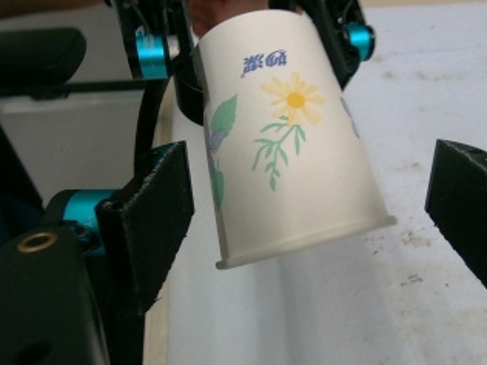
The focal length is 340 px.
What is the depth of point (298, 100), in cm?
10.3
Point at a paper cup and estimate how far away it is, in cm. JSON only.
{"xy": [298, 196], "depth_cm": 9.1}
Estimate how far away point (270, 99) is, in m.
0.102
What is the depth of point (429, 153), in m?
0.303
